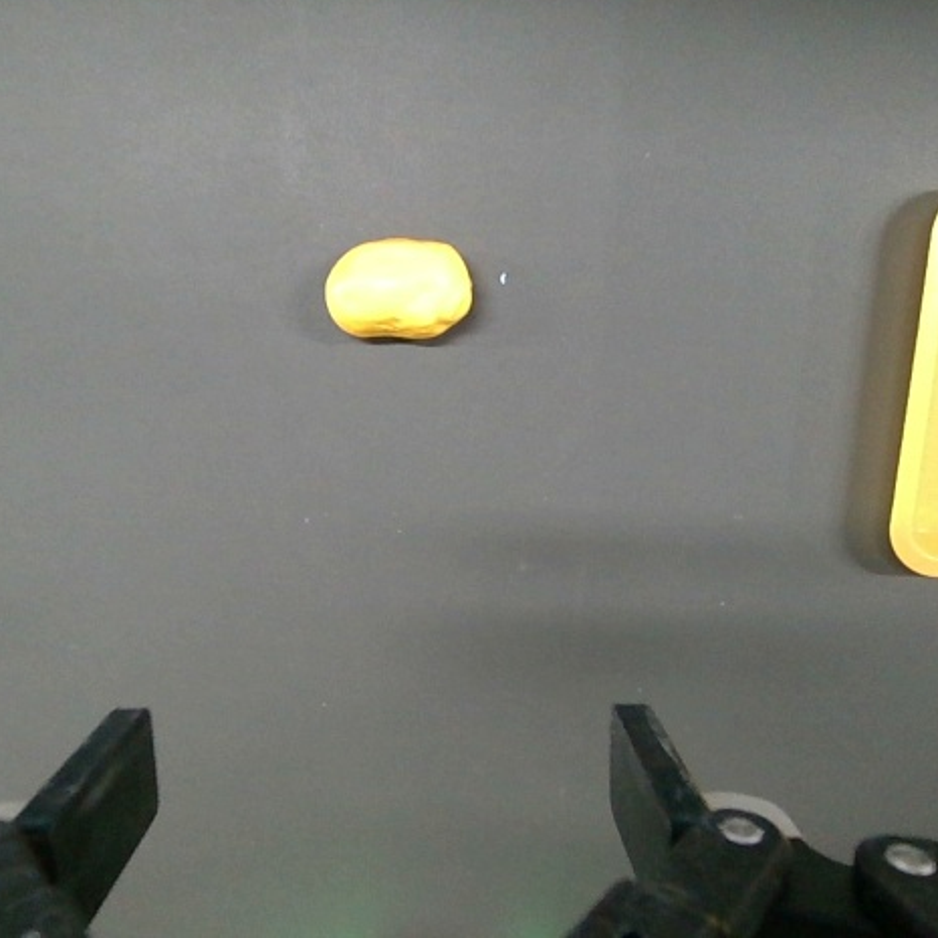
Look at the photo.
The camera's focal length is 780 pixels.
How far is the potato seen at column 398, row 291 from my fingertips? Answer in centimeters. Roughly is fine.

36

